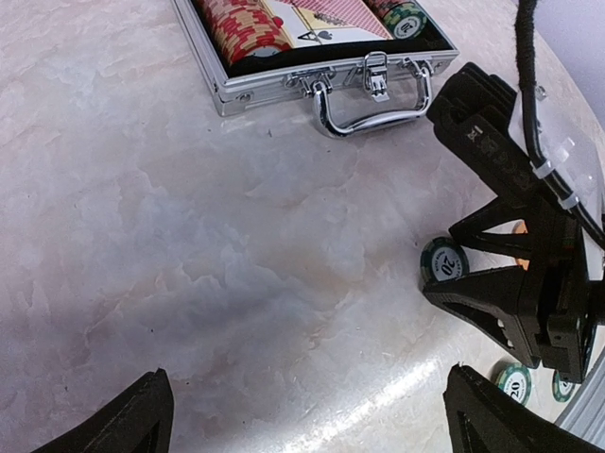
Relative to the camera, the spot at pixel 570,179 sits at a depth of 0.083 m.
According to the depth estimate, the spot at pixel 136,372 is 0.140 m from the camera.
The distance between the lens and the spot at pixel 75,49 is 0.181 m.
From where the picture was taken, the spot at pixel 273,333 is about 0.165 m away.
